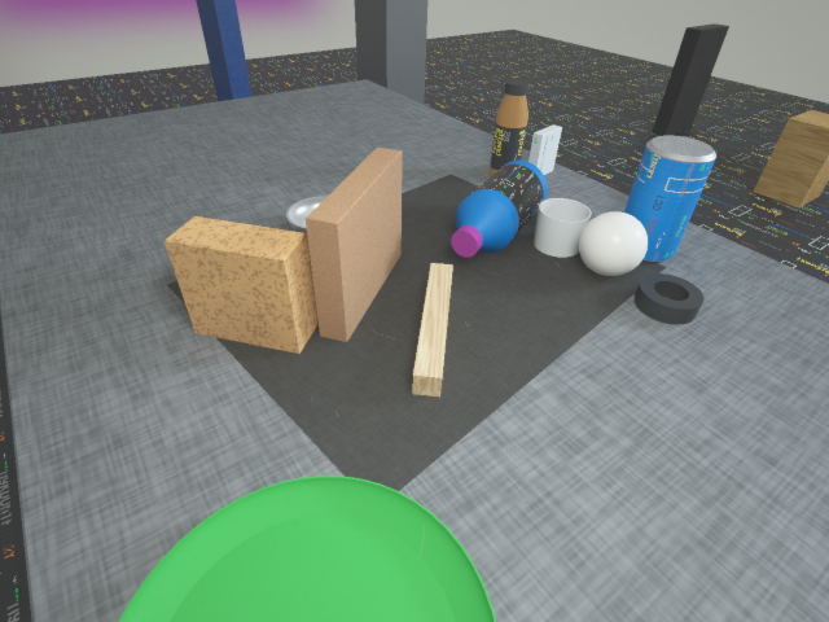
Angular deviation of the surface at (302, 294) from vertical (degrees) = 0
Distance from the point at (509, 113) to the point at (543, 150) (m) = 0.08
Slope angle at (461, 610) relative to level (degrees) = 27
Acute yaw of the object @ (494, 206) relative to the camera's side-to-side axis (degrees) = 60
